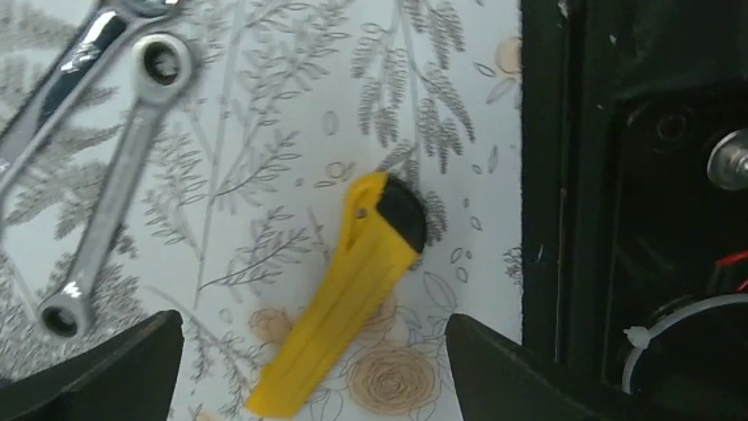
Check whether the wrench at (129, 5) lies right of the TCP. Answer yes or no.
no
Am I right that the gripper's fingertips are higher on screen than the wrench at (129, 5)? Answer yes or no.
no
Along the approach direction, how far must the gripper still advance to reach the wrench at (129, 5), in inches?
about 3.3 inches
